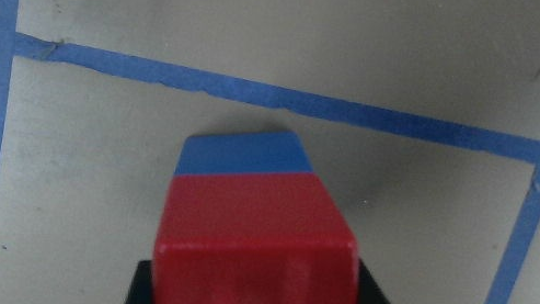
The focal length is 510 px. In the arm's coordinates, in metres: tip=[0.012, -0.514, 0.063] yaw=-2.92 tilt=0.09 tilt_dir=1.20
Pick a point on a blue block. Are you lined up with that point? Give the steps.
Blue block: at (242, 154)
Going straight down, the gripper lands at: (248, 289)
Gap right in the image ≈ -0.001 m
Gap up in the image ≈ 0.035 m
Image right, in the arm's axes = (cos(yaw), sin(yaw)) = (cos(-2.92), sin(-2.92)) = (-0.976, -0.220)
Image up, in the arm's axes = (-sin(yaw), cos(yaw)) = (0.220, -0.976)
Move = gap right × image right + gap up × image up = -0.001 × (-0.976, -0.220) + 0.035 × (0.220, -0.976) = (0.009, -0.034) m
Target = tip + move = (0.012, -0.514) + (0.009, -0.034) = (0.021, -0.548) m
Length of the move = √(0.009² + (-0.034)²) = 0.035 m
Lined up (within 0.02 m)? 0.035 ≥ 0.02, so no
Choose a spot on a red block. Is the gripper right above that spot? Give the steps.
Red block: at (259, 261)
Going straight down, the gripper lands at: (248, 289)
Gap right in the image ≈ 0.002 m
Gap up in the image ≈ 0.027 m
Image right, in the arm's axes = (cos(yaw), sin(yaw)) = (cos(-2.92), sin(-2.92)) = (-0.976, -0.220)
Image up, in the arm's axes = (-sin(yaw), cos(yaw)) = (0.220, -0.976)
Move = gap right × image right + gap up × image up = 0.002 × (-0.976, -0.220) + 0.027 × (0.220, -0.976) = (0.004, -0.027) m
Target = tip + move = (0.012, -0.514) + (0.004, -0.027) = (0.016, -0.541) m
Length of the move = √(0.004² + (-0.027)²) = 0.027 m
Lined up (within 0.02 m)? 0.027 ≥ 0.02, so no
